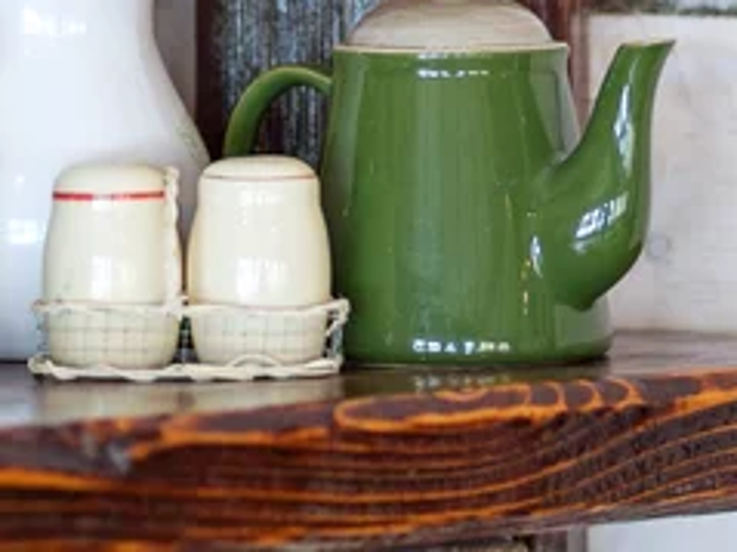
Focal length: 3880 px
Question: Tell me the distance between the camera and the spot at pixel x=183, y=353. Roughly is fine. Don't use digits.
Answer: One hundred fifty-six centimetres.

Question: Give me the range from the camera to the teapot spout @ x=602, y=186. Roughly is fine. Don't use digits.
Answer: One hundred fifty-five centimetres.

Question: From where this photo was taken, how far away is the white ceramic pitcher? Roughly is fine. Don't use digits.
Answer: One hundred sixty-one centimetres.

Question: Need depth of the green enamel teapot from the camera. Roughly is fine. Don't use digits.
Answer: One hundred fifty-six centimetres.

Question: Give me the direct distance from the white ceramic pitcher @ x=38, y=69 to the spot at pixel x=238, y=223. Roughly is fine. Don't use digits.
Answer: Twelve centimetres.

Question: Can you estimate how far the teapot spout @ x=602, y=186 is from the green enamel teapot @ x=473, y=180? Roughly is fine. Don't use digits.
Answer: Five centimetres.

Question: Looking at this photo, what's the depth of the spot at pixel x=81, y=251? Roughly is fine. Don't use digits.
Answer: One hundred fifty-four centimetres.

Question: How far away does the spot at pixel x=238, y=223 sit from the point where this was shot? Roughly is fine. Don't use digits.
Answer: One hundred fifty-four centimetres.

